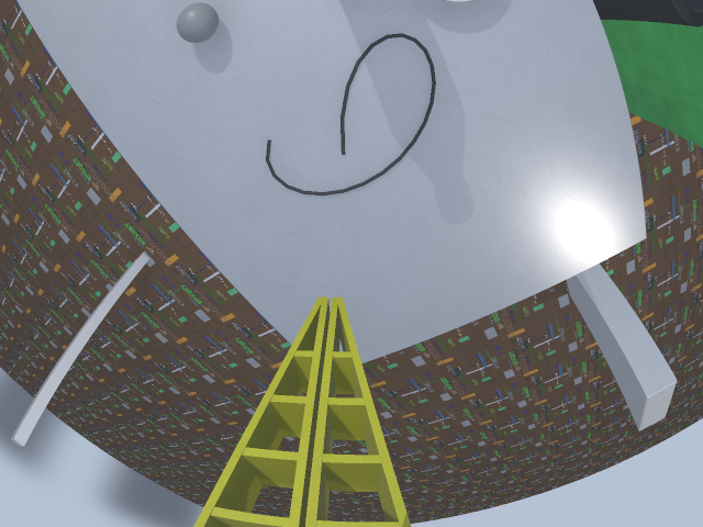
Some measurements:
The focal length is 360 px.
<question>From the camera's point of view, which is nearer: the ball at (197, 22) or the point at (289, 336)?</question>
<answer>ball at (197, 22)</answer>
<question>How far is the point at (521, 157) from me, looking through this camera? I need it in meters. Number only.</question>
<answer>0.355</answer>
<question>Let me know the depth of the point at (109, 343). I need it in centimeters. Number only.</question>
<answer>178.8</answer>
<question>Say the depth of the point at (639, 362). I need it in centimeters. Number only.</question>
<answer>75.7</answer>
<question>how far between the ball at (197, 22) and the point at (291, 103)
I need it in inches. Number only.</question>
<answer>5.1</answer>
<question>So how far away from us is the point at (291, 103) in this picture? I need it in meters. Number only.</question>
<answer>0.340</answer>
